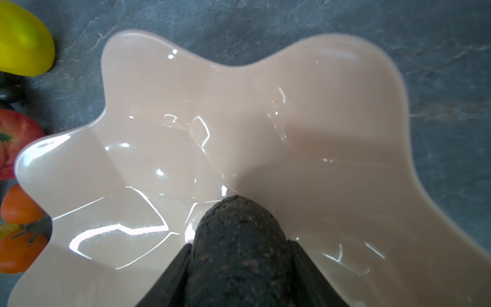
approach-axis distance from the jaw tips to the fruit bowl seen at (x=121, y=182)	0.050 meters.
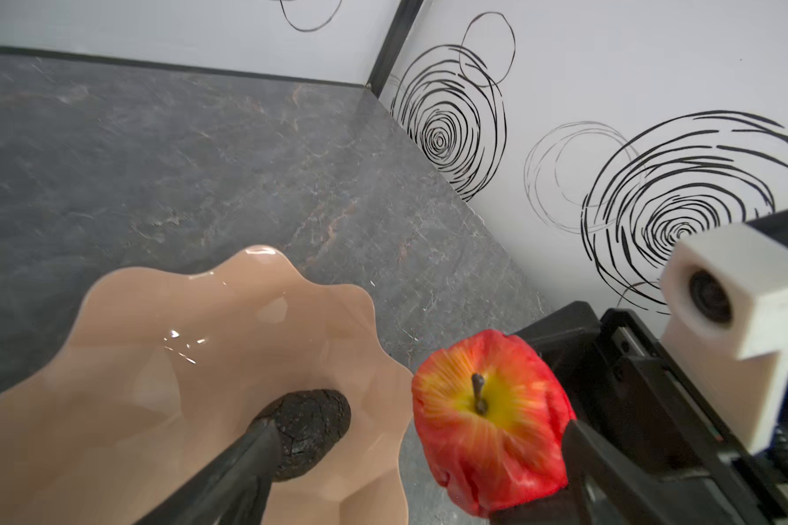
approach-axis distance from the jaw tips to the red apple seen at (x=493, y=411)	0.015 meters.
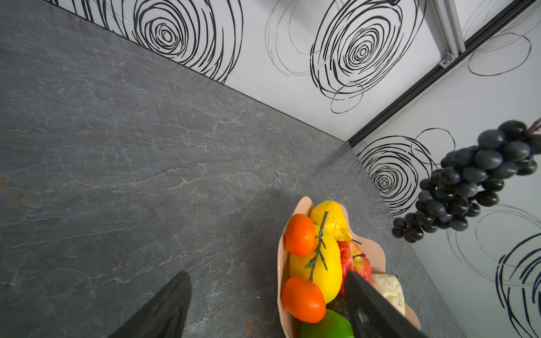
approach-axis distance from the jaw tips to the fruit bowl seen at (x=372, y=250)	0.150 meters.
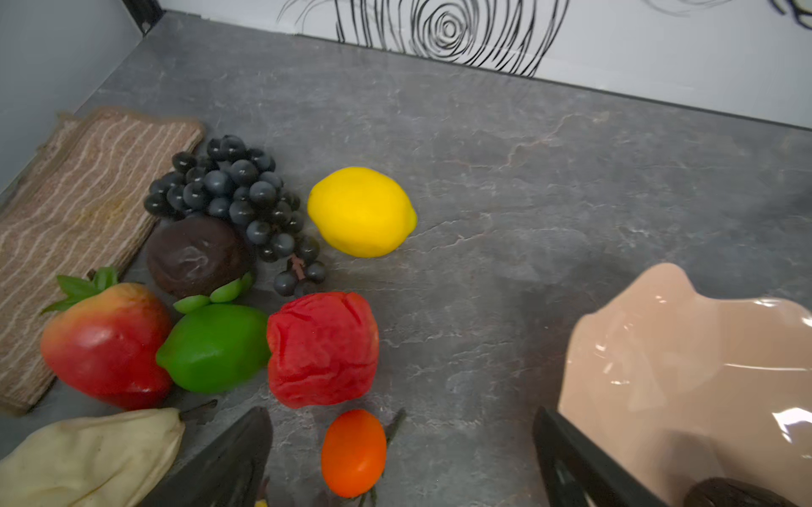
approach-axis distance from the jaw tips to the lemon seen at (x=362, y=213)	0.146 meters.
